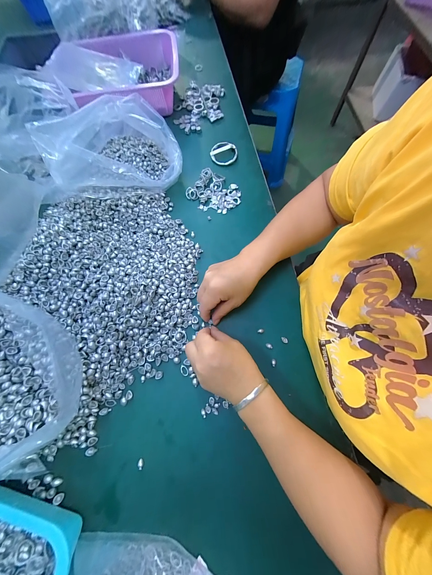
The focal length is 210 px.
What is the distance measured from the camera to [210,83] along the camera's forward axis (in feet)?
1.68

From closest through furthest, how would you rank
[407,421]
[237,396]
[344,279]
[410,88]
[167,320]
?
[407,421] → [344,279] → [237,396] → [167,320] → [410,88]

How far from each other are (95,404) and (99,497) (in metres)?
0.11

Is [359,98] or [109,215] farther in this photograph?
[359,98]

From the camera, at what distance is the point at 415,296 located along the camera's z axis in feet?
0.56

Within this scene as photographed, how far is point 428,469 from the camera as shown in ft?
0.43

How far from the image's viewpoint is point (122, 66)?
0.51m

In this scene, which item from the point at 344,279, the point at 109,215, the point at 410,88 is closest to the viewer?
the point at 344,279

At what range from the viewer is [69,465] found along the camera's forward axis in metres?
0.29

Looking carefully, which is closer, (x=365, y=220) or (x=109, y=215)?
(x=365, y=220)

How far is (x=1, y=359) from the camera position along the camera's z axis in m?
0.28

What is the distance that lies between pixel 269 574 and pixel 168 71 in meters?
0.94

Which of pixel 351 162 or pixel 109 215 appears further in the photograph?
pixel 109 215

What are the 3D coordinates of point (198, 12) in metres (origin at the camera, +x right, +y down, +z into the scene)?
(-0.049, -0.776, 0.583)

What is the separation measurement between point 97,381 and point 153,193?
0.36 meters

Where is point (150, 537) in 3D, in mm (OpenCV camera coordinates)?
(-81, 310, 257)

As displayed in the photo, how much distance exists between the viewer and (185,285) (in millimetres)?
365

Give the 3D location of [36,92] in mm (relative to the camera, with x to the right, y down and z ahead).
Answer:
(-357, -389, 412)

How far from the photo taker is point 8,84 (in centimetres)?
40.2

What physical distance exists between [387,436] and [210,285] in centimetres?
22.7

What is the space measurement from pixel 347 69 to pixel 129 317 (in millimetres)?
2160

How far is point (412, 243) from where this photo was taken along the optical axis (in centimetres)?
16.8

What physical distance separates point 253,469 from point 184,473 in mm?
93
